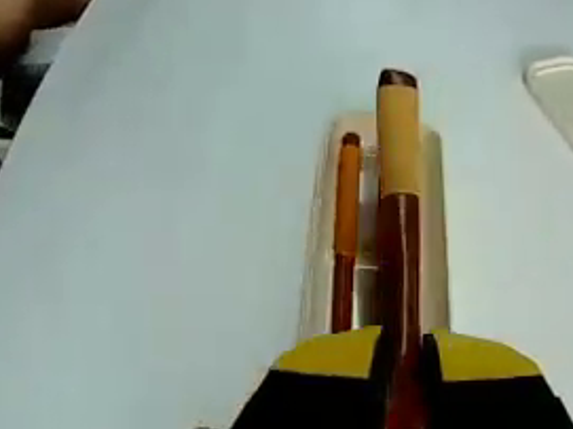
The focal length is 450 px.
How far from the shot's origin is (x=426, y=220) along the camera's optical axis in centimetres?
18.7

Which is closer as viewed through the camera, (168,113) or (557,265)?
(557,265)

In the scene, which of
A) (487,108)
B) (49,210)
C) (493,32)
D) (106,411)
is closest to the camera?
(106,411)

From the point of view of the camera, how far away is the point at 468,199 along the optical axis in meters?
0.193

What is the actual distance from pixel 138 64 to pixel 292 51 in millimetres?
93

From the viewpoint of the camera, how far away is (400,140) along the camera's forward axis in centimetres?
14.6

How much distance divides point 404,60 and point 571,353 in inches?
7.17

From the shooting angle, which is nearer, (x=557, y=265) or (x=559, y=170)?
(x=557, y=265)

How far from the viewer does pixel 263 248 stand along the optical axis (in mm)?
187

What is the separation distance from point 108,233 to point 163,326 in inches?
1.95

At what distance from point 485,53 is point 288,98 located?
5.03 inches

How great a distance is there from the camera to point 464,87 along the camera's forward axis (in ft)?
0.749

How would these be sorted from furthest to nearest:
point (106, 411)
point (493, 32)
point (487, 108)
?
1. point (493, 32)
2. point (487, 108)
3. point (106, 411)

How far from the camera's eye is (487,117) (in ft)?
0.712

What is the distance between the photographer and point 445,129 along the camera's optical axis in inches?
8.40

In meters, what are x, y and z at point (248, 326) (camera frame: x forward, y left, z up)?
(0.171, 0.016, -0.044)

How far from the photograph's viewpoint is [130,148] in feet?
0.699

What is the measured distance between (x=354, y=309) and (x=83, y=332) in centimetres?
11.3

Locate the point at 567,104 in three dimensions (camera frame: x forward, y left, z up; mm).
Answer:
(220, -165, 62)

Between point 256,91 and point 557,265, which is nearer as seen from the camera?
point 557,265

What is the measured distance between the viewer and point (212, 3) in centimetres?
26.9

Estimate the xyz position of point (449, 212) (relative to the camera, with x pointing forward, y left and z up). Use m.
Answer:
(0.191, -0.072, 0.000)

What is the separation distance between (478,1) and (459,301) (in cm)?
22.6
